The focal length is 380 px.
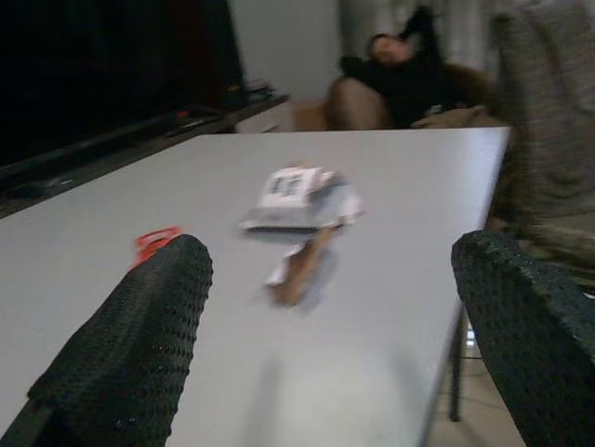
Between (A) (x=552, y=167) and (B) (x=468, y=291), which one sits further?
(A) (x=552, y=167)

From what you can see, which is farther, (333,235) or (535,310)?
(333,235)

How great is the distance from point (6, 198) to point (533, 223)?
137.1 cm

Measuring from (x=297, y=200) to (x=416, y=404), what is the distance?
222mm

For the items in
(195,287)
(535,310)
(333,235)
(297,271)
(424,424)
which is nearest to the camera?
(535,310)

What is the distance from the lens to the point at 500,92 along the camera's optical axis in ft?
2.911

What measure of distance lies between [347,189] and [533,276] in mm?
375

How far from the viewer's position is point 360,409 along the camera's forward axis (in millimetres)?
208

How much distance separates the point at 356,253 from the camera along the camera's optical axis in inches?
13.70

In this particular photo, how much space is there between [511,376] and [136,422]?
70 mm

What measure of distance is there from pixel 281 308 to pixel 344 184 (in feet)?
0.653

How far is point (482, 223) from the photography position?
364 mm

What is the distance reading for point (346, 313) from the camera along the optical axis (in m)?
0.278

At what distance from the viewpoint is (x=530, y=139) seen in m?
0.845

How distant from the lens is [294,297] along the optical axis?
0.293 metres

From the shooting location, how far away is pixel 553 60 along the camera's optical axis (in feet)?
2.897

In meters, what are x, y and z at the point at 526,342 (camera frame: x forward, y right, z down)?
(0.068, 0.041, 0.021)

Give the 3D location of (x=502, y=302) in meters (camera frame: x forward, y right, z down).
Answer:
(0.076, 0.040, 0.016)

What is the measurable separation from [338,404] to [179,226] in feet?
1.038

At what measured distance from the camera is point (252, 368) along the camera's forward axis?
9.70 inches

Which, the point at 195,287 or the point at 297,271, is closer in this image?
the point at 195,287

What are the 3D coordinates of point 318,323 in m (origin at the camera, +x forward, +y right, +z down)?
(0.273, 0.011, 0.071)

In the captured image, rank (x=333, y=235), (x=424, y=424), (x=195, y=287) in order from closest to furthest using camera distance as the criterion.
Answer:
(x=195, y=287)
(x=424, y=424)
(x=333, y=235)
